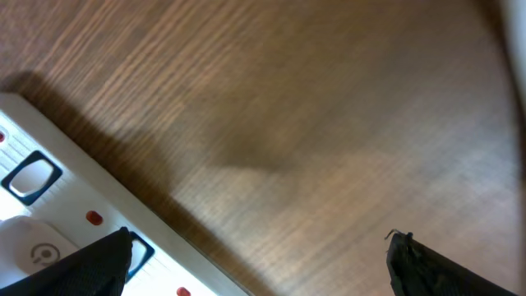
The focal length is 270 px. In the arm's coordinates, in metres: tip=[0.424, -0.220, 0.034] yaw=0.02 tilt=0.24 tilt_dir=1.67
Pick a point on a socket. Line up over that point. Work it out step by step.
Socket: pixel (33, 178)
Going straight down, the gripper lands at: (262, 200)
Gap right in the picture ≈ -0.099 m
Gap up in the picture ≈ 0.017 m
Picture right, in the arm's axes = (cos(yaw), sin(yaw)) = (cos(0.02), sin(0.02)) = (1.000, 0.020)
Picture up, in the arm's axes = (-sin(yaw), cos(yaw)) = (-0.020, 1.000)
Move = gap right * picture right + gap up * picture up = -0.099 * (1.000, 0.020) + 0.017 * (-0.020, 1.000) = (-0.099, 0.015) m
Target = tip + move = (0.424, -0.220) + (-0.099, 0.015) = (0.325, -0.205) m
Distance to move = sqrt((-0.099)^2 + 0.015^2) = 0.100 m
Lined up before the move (within 0.02 m)? 0.100 >= 0.02, so no
